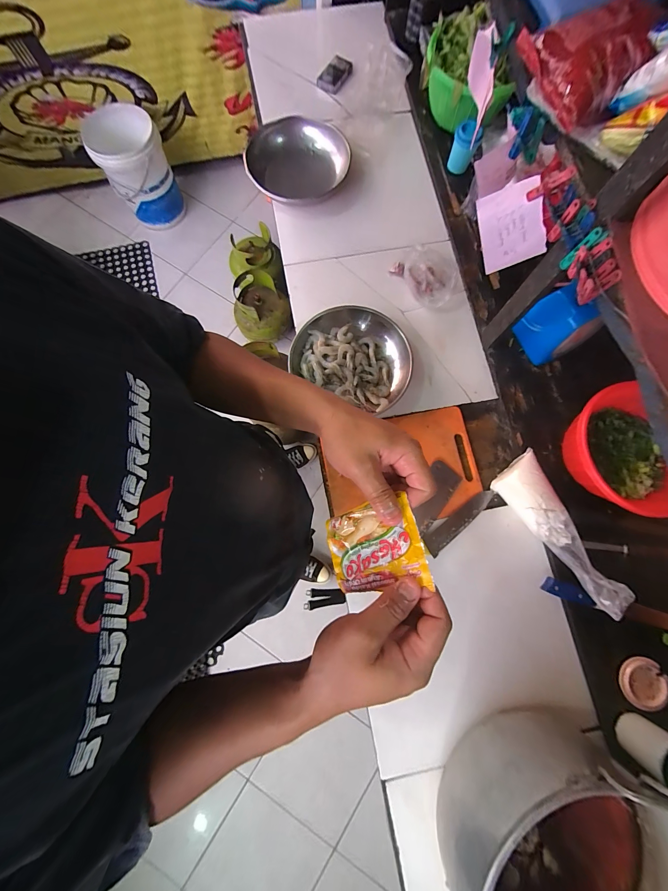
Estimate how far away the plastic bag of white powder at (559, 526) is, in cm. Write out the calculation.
Endpoints: (509, 465), (630, 604)
Physical size: about 33.5 cm
Size in the image = sqrt((630 - 509)^2 + (604 - 465)^2) = 184 px
Focal length: about 310 px
Depth = focal length * physical size / size in the image = 310 * 33.5 / 184 = 56.4 cm
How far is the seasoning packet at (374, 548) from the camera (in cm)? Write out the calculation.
Endpoints: (403, 491), (430, 591)
Physical size: about 9.4 cm
Size in the image = sqrt((430 - 403)^2 + (591 - 491)^2) = 104 px
Depth = focal length * physical size / size in the image = 310 * 9.4 / 104 = 28.0 cm
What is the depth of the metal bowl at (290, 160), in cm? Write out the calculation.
Endpoints: (243, 158), (351, 158)
Physical size: about 26.2 cm
Size in the image = 351 - 243 = 108 px
Depth = focal length * physical size / size in the image = 310 * 26.2 / 108 = 75.2 cm
